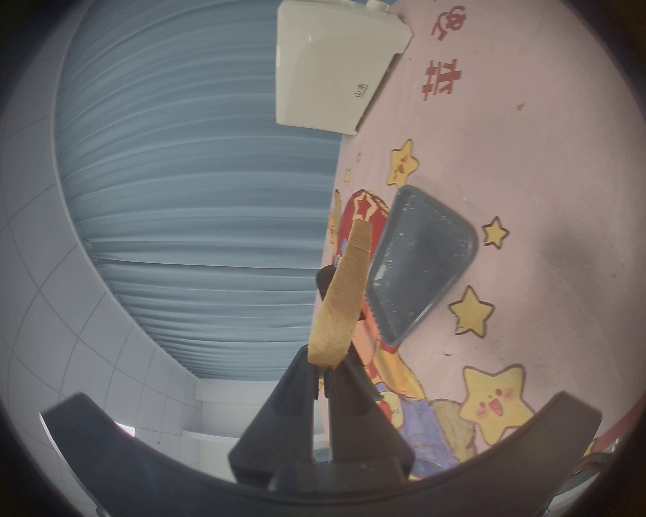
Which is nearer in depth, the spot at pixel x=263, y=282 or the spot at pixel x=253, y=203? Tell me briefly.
The spot at pixel x=253, y=203 is closer.
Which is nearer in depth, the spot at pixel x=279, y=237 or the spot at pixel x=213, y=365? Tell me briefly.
The spot at pixel x=279, y=237 is closer.
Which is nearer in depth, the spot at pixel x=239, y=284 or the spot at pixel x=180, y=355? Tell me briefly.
The spot at pixel x=239, y=284 is closer.
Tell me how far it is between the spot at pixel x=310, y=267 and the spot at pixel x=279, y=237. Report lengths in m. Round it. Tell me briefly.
Around 0.3 m.
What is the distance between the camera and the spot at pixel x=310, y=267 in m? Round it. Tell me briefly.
1.2 m from the camera.
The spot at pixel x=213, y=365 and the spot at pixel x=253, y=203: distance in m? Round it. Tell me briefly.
I get 2.8 m.
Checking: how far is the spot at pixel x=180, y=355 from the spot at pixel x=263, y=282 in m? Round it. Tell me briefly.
Approximately 2.3 m.
